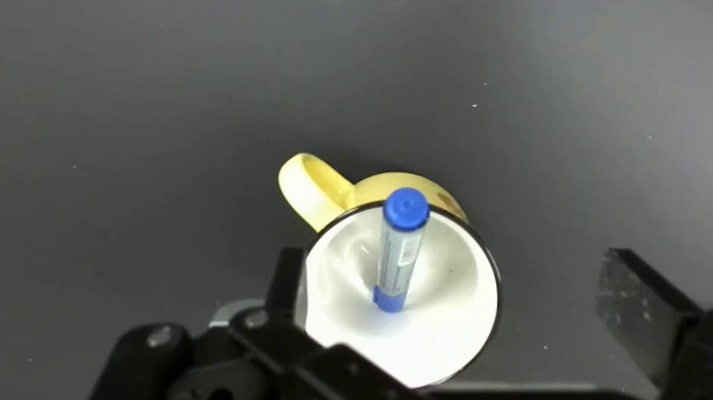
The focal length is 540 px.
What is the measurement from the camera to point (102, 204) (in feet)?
1.113

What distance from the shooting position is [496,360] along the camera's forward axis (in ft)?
1.138

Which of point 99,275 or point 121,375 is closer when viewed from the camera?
point 121,375

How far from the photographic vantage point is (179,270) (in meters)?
0.347

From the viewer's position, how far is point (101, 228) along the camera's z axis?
34.4 centimetres

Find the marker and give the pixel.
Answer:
[399, 259]

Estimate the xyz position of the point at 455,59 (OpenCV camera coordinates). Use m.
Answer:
(0.055, -0.077, 0.300)

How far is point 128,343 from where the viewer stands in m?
0.105

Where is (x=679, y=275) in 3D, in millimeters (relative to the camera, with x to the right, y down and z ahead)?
(191, 45, 322)

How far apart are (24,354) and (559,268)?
360 millimetres

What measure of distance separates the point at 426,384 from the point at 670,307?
0.147 m

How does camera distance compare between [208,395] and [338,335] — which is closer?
[208,395]

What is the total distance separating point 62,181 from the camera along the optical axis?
33.7cm

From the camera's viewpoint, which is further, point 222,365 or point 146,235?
point 146,235

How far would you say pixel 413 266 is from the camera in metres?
0.246

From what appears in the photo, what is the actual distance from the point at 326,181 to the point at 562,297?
16.7 cm

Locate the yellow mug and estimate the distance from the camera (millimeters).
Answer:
(464, 304), 246 millimeters

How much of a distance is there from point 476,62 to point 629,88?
0.084 metres

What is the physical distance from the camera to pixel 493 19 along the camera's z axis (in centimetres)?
29.3
